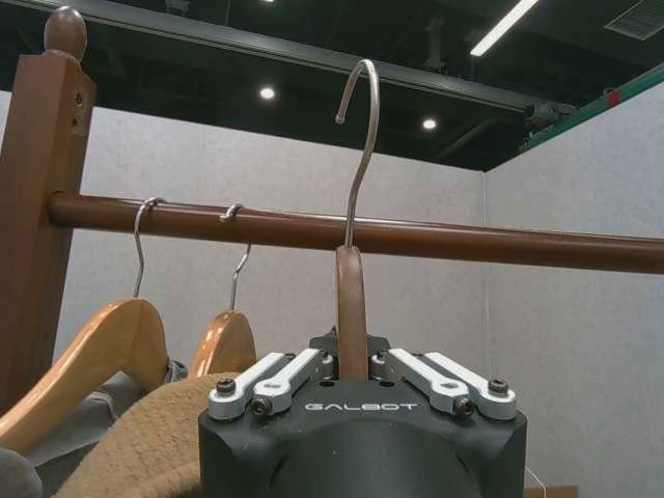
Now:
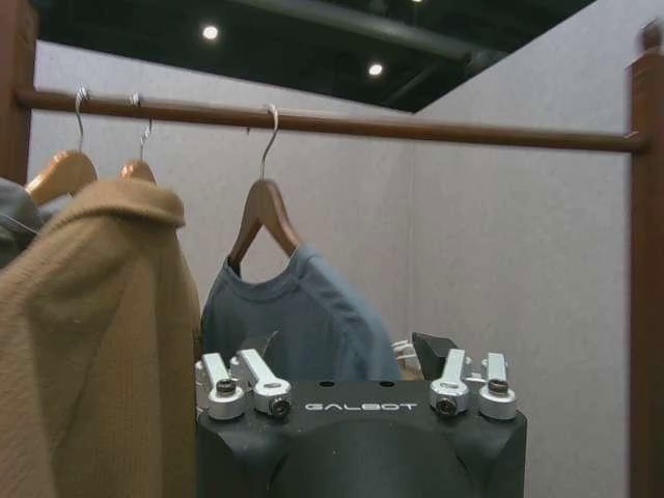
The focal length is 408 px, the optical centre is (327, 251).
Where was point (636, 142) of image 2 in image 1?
out of view
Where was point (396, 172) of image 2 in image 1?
hidden
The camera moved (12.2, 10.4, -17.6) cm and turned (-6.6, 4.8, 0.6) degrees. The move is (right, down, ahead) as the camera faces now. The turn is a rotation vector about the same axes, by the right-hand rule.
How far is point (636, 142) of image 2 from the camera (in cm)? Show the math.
Same point in image 1: out of view, so can't triangulate
Estimated depth ≈ 44.0 cm
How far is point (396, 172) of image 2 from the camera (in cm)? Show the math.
Same point in image 1: hidden, so can't triangulate
Estimated depth ≈ 141.9 cm
